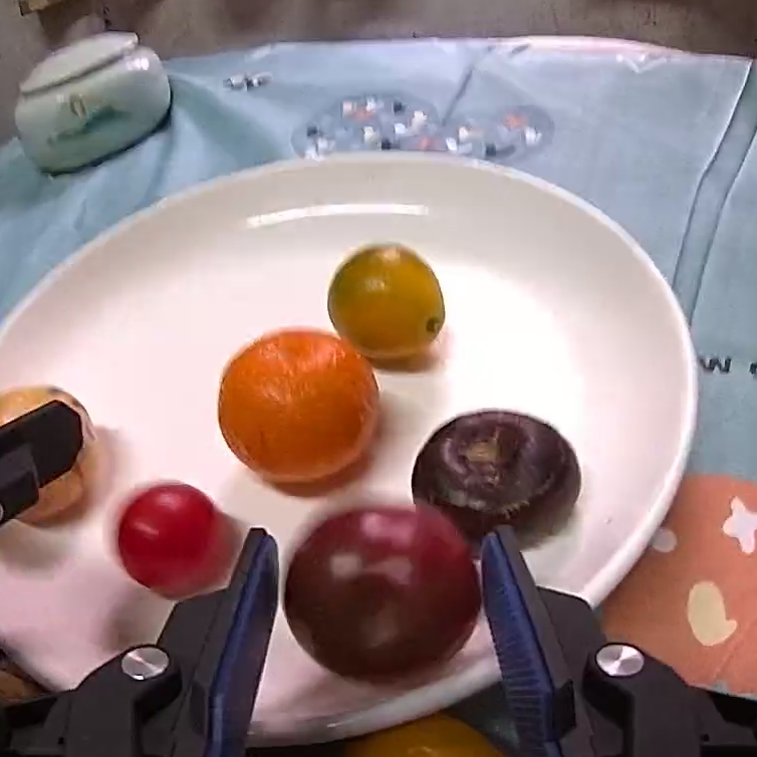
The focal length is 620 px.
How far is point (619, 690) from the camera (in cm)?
6.8
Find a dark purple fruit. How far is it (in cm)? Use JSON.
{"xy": [495, 474], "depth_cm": 15.2}
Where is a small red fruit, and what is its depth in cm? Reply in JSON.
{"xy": [169, 539], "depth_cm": 15.3}
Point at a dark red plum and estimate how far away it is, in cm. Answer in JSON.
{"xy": [385, 594], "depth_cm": 10.5}
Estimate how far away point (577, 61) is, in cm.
41.5
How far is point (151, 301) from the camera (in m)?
0.263
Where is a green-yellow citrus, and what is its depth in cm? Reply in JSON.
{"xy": [385, 301], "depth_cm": 19.9}
